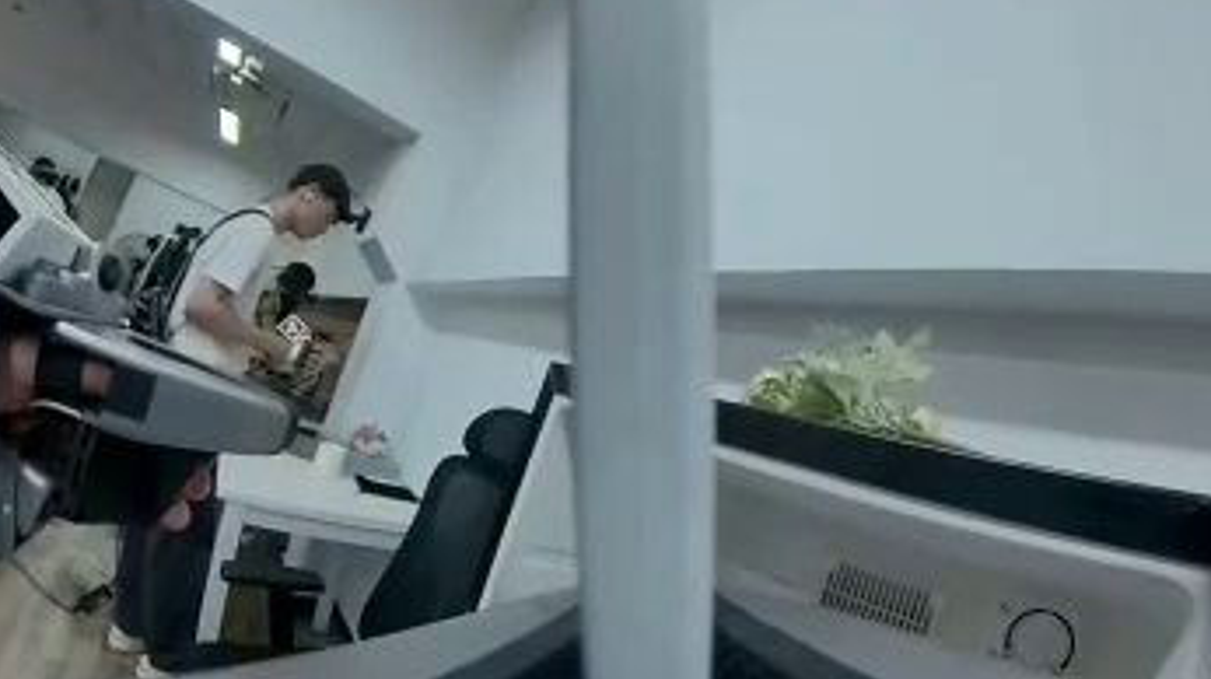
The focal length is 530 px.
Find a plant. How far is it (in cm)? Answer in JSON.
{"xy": [845, 379], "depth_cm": 41.2}
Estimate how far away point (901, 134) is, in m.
0.691
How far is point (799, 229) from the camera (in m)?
0.759
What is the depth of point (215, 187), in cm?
439.1
